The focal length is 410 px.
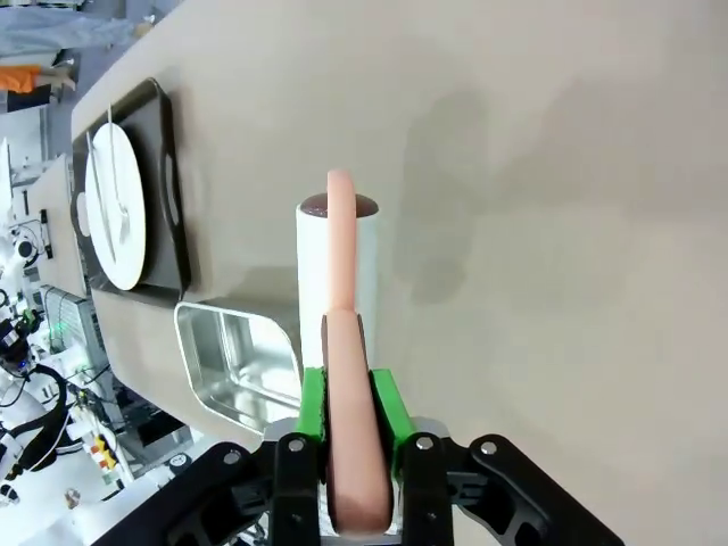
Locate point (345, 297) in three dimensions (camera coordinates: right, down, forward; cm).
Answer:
(-0.8, 0.7, 17.0)

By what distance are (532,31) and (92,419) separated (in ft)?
7.562

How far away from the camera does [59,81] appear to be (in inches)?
103.73

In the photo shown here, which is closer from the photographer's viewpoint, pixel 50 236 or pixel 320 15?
pixel 320 15

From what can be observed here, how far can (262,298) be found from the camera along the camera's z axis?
40.9 centimetres

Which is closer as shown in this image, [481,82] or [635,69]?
[635,69]

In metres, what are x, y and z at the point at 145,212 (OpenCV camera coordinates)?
(-0.283, -0.087, 0.475)

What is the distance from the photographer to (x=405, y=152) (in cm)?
28.0

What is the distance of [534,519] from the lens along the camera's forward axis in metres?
0.079

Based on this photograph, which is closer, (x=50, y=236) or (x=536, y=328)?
(x=536, y=328)

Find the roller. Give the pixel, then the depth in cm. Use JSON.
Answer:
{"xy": [338, 274], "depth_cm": 16.8}

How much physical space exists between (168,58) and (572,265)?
19.11 inches

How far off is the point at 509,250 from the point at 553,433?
13.9cm

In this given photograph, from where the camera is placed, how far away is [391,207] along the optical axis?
0.979 ft

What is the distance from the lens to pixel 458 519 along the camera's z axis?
335 mm

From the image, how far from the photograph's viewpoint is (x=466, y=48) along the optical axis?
9.22 inches

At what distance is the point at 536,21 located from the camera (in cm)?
20.3

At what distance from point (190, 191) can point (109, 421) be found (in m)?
1.731
